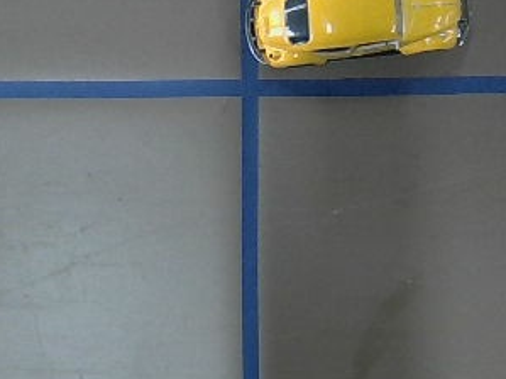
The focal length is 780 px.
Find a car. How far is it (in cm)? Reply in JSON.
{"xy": [302, 22], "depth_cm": 42.3}
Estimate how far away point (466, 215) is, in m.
0.479
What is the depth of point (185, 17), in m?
0.458
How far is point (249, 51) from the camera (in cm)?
46.2
